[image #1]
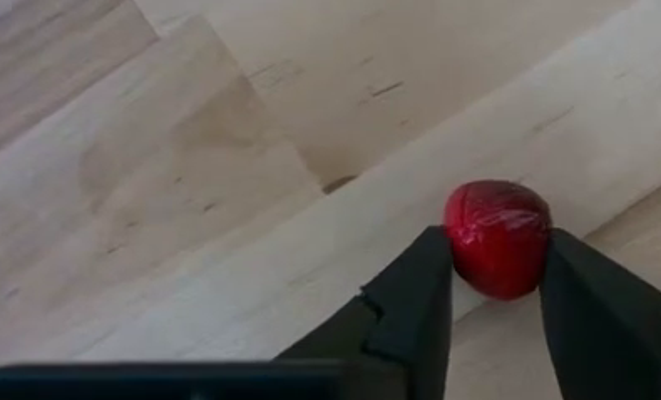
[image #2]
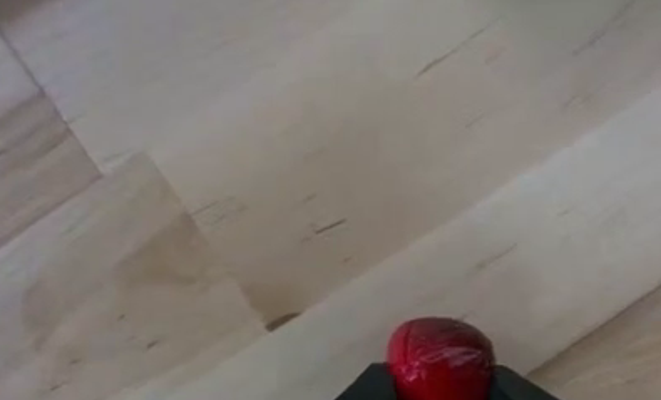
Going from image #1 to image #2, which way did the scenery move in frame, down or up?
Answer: down
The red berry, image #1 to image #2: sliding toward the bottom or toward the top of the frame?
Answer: toward the bottom
